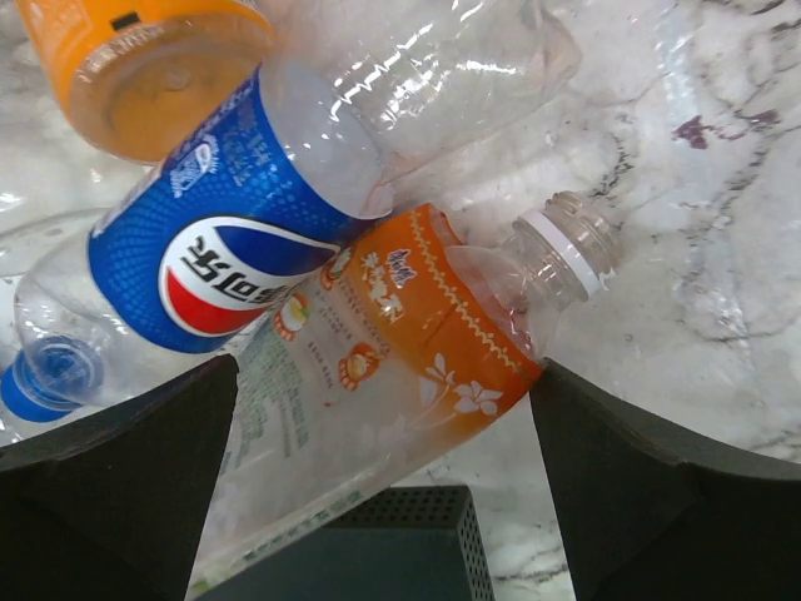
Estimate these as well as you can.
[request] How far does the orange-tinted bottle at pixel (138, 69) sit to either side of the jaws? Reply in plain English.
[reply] The arm's lateral step to align the jaws with the orange-tinted bottle at pixel (138, 69) is 0.057m to the left.
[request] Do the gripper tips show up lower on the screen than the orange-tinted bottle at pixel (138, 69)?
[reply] Yes.
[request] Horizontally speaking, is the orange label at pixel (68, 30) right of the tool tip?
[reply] no
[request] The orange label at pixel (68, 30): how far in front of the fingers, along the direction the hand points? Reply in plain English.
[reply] Depth-wise, along the approach, the orange label at pixel (68, 30) lies in front of the fingers by 0.046m.
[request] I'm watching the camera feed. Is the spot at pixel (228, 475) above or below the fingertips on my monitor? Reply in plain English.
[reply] The spot at pixel (228, 475) appears below the fingertips in the picture.
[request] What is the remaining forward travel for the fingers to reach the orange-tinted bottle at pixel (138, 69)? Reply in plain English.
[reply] Projected onto the approach axis, the distance from the fingertips to the orange-tinted bottle at pixel (138, 69) comes to 0.037m.
